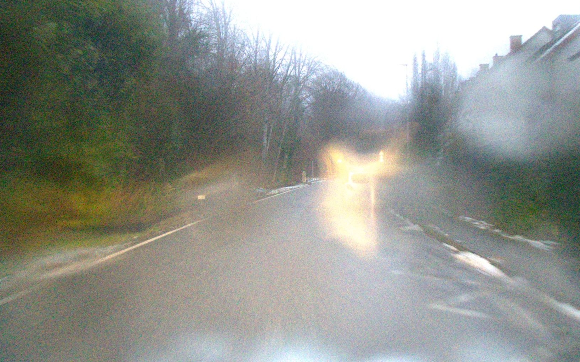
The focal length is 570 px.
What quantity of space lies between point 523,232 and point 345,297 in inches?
259

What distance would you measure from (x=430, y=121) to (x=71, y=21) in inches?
1011

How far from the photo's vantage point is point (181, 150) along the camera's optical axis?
25605mm

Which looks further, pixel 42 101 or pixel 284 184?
pixel 284 184

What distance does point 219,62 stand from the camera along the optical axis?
1057 inches

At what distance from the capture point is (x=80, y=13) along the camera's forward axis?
11053mm

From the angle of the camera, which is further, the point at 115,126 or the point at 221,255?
the point at 115,126

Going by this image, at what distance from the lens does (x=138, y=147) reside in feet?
57.7

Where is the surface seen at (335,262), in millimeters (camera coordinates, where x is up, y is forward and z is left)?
(-1307, 9624, -756)

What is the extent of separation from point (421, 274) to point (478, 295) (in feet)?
4.63

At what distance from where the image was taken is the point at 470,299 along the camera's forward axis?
695 cm

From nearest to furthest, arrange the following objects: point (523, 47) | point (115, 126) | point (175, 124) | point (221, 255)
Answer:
point (221, 255), point (115, 126), point (175, 124), point (523, 47)

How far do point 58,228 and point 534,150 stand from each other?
10821 mm

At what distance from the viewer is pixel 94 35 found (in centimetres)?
1244

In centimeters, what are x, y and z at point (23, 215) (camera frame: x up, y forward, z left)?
(-62, 1101, 512)

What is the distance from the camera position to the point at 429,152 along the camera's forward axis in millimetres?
33846

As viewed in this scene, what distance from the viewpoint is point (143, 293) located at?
713 cm

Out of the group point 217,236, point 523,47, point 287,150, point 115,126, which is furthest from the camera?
point 287,150

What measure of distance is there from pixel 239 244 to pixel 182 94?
1353 centimetres

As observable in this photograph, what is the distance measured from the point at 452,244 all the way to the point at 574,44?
40.0 feet

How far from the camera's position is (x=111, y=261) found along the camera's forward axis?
9852 mm

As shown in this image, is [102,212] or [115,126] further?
[102,212]

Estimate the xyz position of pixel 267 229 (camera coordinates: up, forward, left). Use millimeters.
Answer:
(-1161, 14286, 562)
